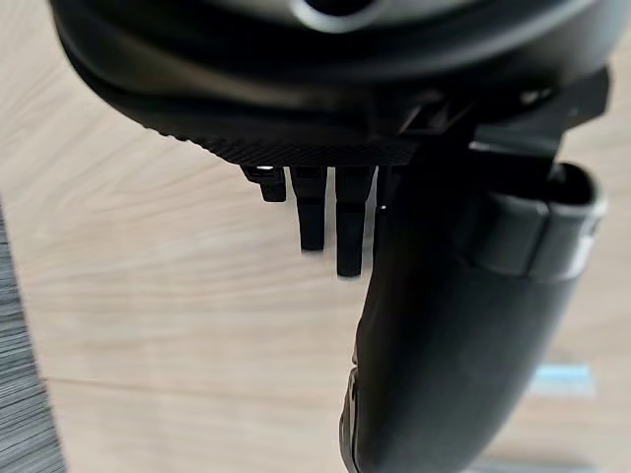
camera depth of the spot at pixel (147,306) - 31 cm
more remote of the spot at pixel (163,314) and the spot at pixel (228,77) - the spot at pixel (163,314)
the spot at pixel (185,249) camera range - 27 cm
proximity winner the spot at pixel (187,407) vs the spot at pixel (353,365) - the spot at pixel (353,365)
